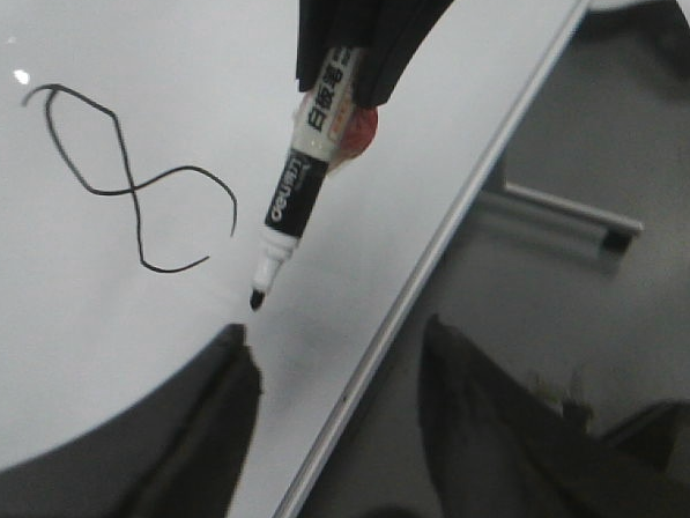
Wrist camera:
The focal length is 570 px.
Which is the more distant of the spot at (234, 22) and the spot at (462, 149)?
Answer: spot at (462, 149)
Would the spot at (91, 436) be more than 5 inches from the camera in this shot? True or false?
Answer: false
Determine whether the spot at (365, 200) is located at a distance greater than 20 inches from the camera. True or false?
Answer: false
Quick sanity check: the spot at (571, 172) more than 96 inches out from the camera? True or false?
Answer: false
